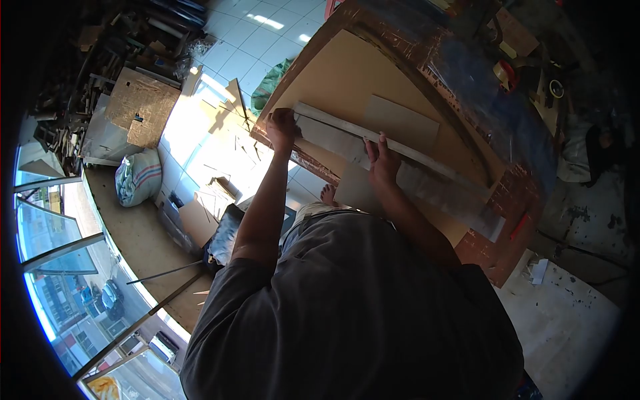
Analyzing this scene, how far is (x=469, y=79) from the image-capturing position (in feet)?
1.656

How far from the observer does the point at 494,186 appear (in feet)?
1.824

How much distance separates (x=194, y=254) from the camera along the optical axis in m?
1.630

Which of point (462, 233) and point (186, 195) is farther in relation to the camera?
point (186, 195)

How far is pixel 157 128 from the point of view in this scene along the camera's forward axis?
4.860ft

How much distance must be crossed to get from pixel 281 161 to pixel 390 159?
275 millimetres

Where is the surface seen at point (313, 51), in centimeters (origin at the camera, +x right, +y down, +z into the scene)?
(-4.5, -46.1, 54.3)

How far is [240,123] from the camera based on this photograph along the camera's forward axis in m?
1.493

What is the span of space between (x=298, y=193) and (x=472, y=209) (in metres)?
1.186

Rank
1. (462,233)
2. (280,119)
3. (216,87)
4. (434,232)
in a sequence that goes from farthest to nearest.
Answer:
(216,87)
(462,233)
(280,119)
(434,232)

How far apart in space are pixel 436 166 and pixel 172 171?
7.175 feet

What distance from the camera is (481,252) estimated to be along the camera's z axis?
0.599 m

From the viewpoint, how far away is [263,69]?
145.1cm

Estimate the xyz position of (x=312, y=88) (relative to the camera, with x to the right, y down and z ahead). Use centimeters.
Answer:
(-4.6, -32.3, 56.3)

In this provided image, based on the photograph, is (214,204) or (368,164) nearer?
(368,164)

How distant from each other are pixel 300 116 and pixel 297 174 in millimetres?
963

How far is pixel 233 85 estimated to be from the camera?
4.821 ft

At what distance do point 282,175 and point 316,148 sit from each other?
0.505 ft

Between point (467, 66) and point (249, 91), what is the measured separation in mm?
1526

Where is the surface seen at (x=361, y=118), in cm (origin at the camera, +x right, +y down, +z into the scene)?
(9.6, -21.7, 55.4)

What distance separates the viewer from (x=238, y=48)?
1447 millimetres

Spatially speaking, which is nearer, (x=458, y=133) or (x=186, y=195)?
(x=458, y=133)

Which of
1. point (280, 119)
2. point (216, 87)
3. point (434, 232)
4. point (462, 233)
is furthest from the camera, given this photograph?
point (216, 87)
